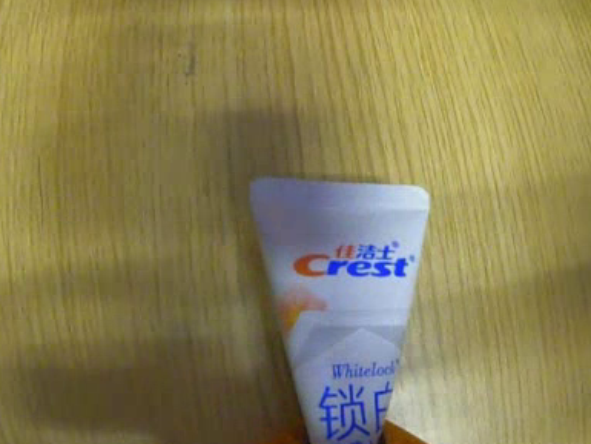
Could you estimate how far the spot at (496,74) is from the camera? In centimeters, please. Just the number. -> 17.0
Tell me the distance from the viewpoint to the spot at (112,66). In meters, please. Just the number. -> 0.156
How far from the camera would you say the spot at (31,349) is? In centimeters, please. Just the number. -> 13.7
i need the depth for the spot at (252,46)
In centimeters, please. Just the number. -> 16.2
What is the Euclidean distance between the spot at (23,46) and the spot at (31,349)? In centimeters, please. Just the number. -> 12.1
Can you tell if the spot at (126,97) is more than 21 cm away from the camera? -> No
